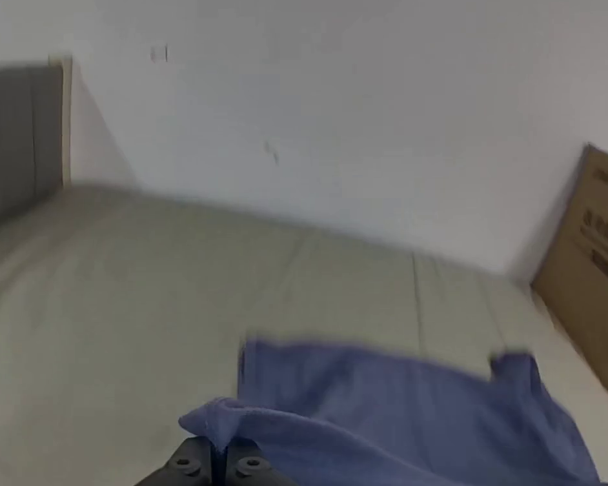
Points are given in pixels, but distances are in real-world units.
- How far are the spot at 214,384 and the spot at 58,41 from each other?
- Close to 101.3 centimetres.
- Measured from the camera, is the spot at 386,246 farther than the spot at 214,384? (Y/N)
- Y
- Give an estimate of the distance between the spot at 368,10 and the spot at 231,124.
- That's roughly 46.0 centimetres.
- Which of these is closer to the viewer: the spot at 202,399 or the spot at 97,16?
- It looks like the spot at 202,399 is nearer.
- From this vantage point, how far off is the spot at 231,124?
- I'd say 90.7 centimetres.
- I'd like the distance from the camera to the spot at 368,10.
- It's roughly 79.6 centimetres from the lens.
- Is the spot at 58,41 at less than 30 centimetres from the camera? (Y/N)
- N
